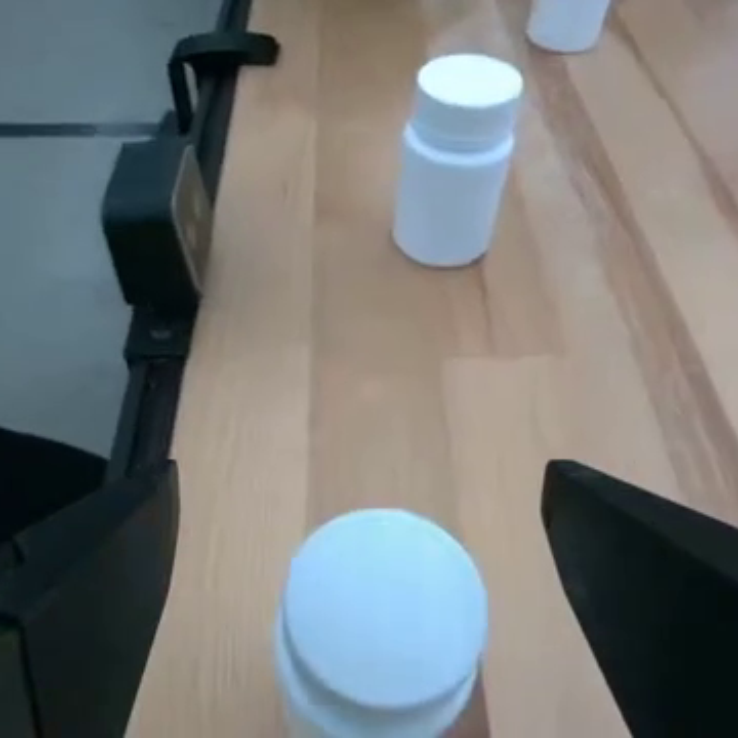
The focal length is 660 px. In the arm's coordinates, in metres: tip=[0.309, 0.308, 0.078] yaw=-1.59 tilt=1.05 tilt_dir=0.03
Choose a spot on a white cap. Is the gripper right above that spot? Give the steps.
White cap: pixel (382, 630)
Where the gripper would land: (356, 543)
Offset right in the picture ≈ 0.003 m
Offset up in the picture ≈ -0.017 m
Picture right, in the arm's axes = (cos(yaw), sin(yaw)) = (cos(-1.59), sin(-1.59)) = (-0.019, -1.000)
Picture up, in the arm's axes = (-sin(yaw), cos(yaw)) = (1.000, -0.019)
Move = offset right × picture right + offset up × picture up = 0.003 × (-0.019, -1.000) + (-0.017) × (1.000, -0.019) = (-0.017, -0.003) m
Goal = tip + move = (0.309, 0.308) + (-0.017, -0.003) = (0.292, 0.305) m
Length of the move = √((-0.017)² + (-0.003)²) = 0.017 m
Lined up (within 0.02 m)? 0.017 < 0.02, so yes
